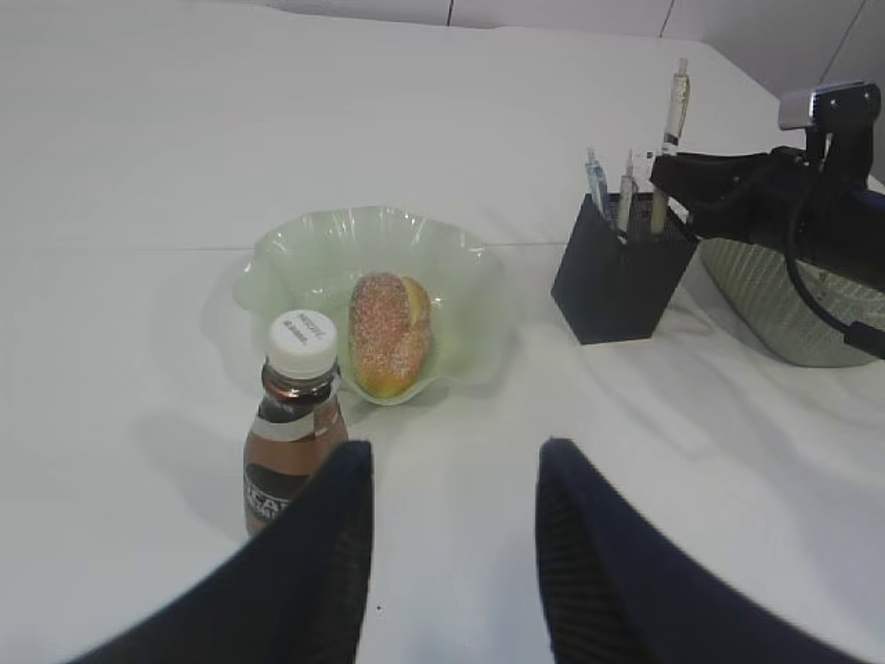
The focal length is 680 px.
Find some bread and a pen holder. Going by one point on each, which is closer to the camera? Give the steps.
Bread: pixel (389, 335), depth ≈ 48.2 cm
Pen holder: pixel (616, 280), depth ≈ 54.5 cm
Compare the depths: 48.2 < 54.5
Closer to the camera: bread
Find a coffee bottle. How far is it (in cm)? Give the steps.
Pixel: (299, 428)
Edges: (256, 417), (345, 436)
Apparent span = sqrt((345 - 256)^2 + (436 - 417)^2) = 91 px
True span ≈ 4.7 cm
Distance = focal length * true span / apparent span = 680 * 4.7 / 91 = 35.1 cm
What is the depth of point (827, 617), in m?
0.432
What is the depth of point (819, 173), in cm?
43.3
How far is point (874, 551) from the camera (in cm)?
47.6
